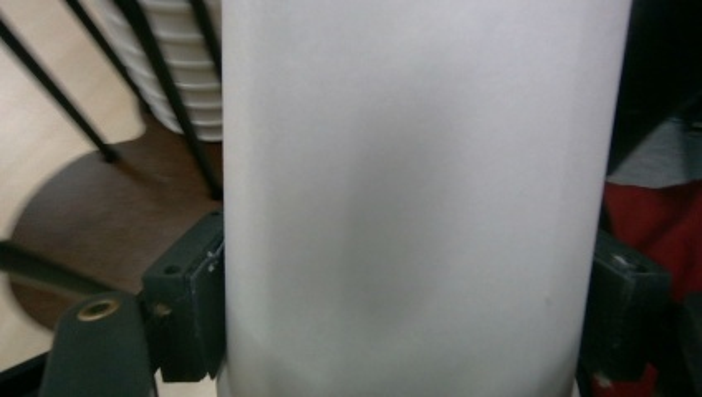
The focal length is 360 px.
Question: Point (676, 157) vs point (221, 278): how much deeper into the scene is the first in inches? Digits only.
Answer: 39.5

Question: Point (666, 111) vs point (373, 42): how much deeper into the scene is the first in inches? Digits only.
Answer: 13.0

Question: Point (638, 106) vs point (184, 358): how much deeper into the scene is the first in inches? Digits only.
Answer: 12.3

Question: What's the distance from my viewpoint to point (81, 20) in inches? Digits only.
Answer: 6.2

